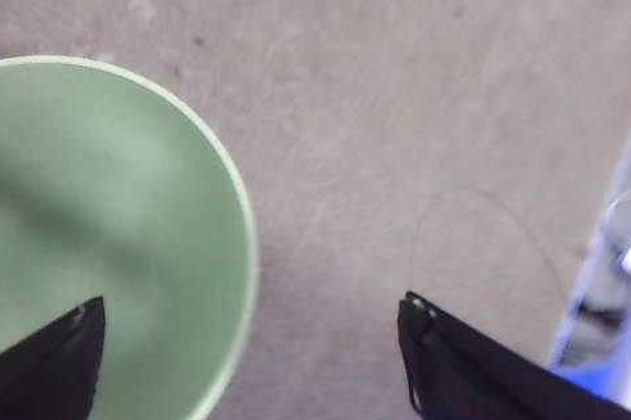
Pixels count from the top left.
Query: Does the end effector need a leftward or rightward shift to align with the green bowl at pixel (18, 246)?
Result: Should be left.
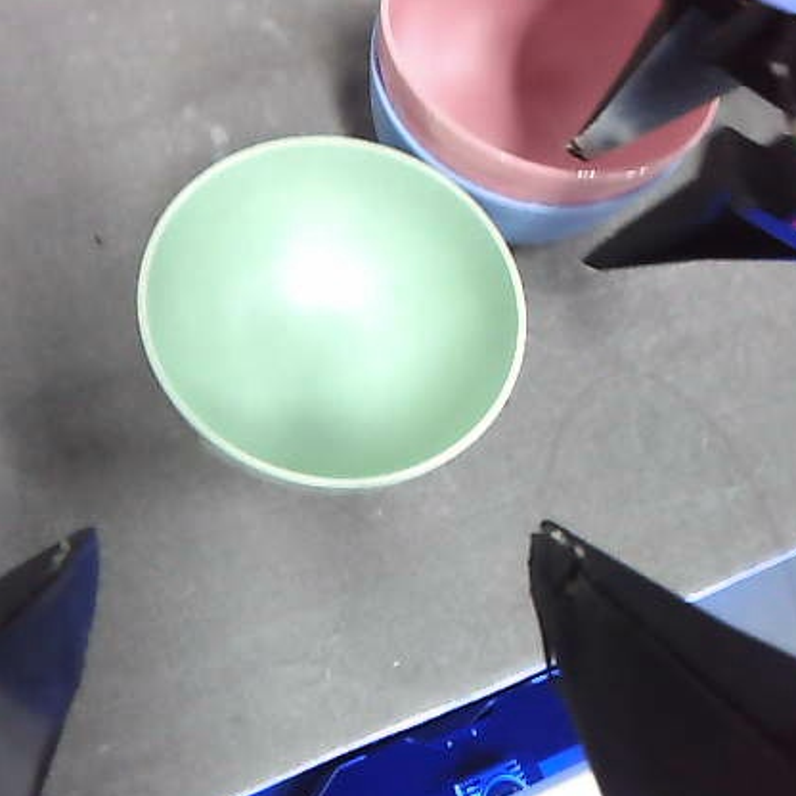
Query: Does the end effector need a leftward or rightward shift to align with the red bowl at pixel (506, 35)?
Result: Should be right.
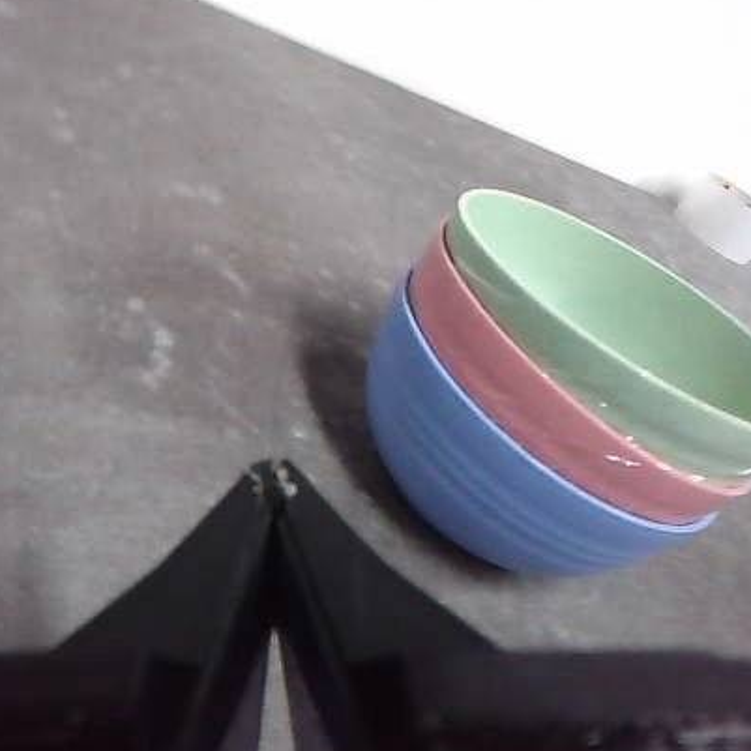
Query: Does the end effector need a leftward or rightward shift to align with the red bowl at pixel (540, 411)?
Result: Should be right.
